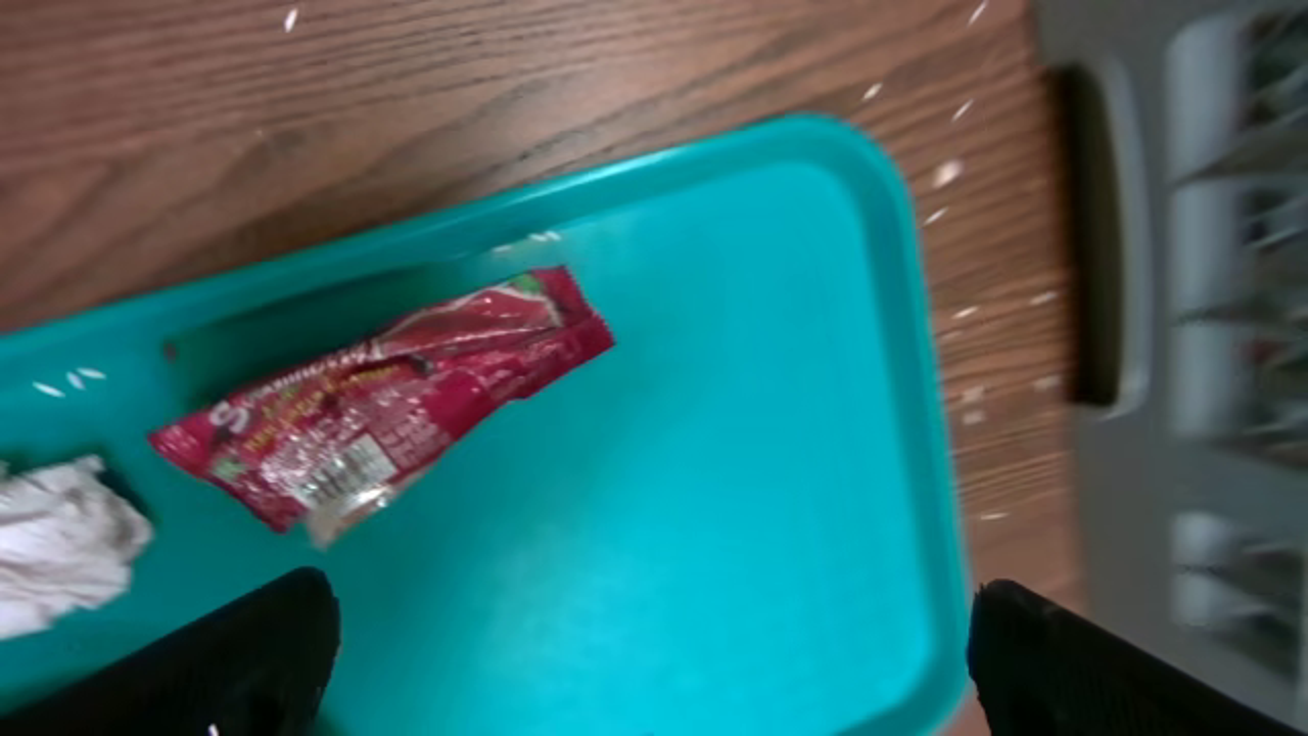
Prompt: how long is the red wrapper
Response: about 5.2 inches

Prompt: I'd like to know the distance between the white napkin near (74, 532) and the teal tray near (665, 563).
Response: about 7.9 inches

